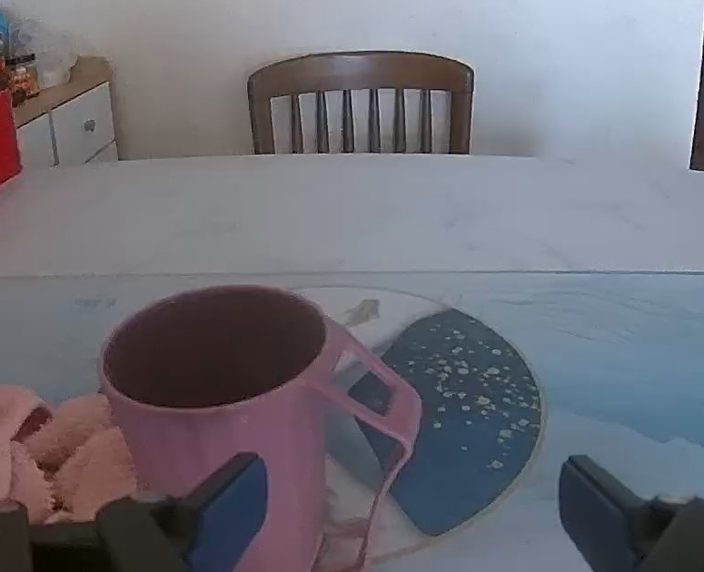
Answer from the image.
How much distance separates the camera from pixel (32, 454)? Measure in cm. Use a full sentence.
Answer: The range from the camera to pixel (32, 454) is 21.8 cm.
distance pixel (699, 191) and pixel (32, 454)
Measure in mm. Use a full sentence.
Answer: The straight-line distance between pixel (699, 191) and pixel (32, 454) is 639 mm.
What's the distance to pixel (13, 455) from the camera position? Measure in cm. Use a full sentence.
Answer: The depth of pixel (13, 455) is 20.0 cm.
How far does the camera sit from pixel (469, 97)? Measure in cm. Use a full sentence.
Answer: The distance from the camera to pixel (469, 97) is 130.1 cm.
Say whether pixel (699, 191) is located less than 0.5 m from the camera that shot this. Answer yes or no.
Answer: no
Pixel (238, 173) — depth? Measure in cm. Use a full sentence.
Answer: Pixel (238, 173) appears at a camera distance of 70.3 cm.
